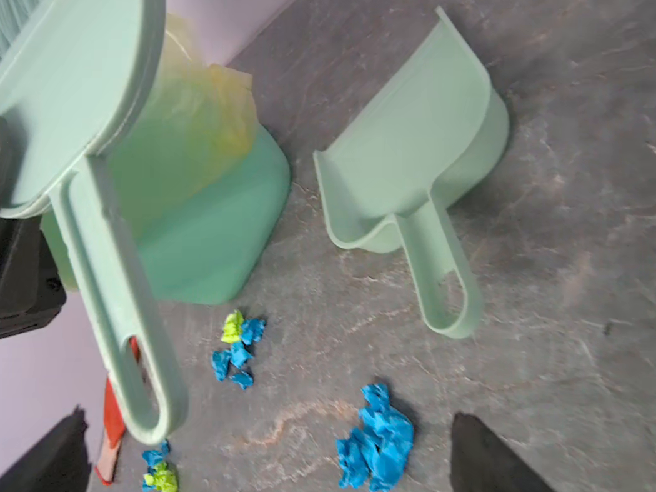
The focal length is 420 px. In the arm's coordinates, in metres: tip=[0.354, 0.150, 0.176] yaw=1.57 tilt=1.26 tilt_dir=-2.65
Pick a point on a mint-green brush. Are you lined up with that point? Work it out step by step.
Mint-green brush: at (43, 7)
Going straight down, the gripper lands at: (594, 446)
Error right in the image ≈ -0.026 m
Error up in the image ≈ 0.116 m
Image right, in the arm's axes = (cos(yaw), sin(yaw)) = (cos(1.57), sin(1.57)) = (0.001, 1.000)
Image up, in the arm's axes = (-sin(yaw), cos(yaw)) = (-1.000, 0.001)
Move = error right × image right + error up × image up = -0.026 × (0.001, 1.000) + 0.116 × (-1.000, 0.001) = (-0.116, -0.026) m
Target = tip + move = (0.354, 0.150) + (-0.116, -0.026) = (0.238, 0.124) m
Distance to move = √((-0.116)² + (-0.026)²) = 0.119 m
Lined up (within 0.02 m)? 0.119 ≥ 0.02, so no
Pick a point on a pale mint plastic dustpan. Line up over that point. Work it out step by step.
Pale mint plastic dustpan: at (422, 143)
Going straight down, the gripper lands at: (594, 446)
Error right in the image ≈ -0.044 m
Error up in the image ≈ 0.173 m
Image right, in the arm's axes = (cos(yaw), sin(yaw)) = (cos(1.57), sin(1.57)) = (0.001, 1.000)
Image up, in the arm's axes = (-sin(yaw), cos(yaw)) = (-1.000, 0.001)
Move = error right × image right + error up × image up = -0.044 × (0.001, 1.000) + 0.173 × (-1.000, 0.001) = (-0.173, -0.044) m
Target = tip + move = (0.354, 0.150) + (-0.173, -0.044) = (0.181, 0.106) m
Distance to move = √((-0.173)² + (-0.044)²) = 0.179 m
Lined up before the move (within 0.02 m)? 0.179 ≥ 0.02, so no
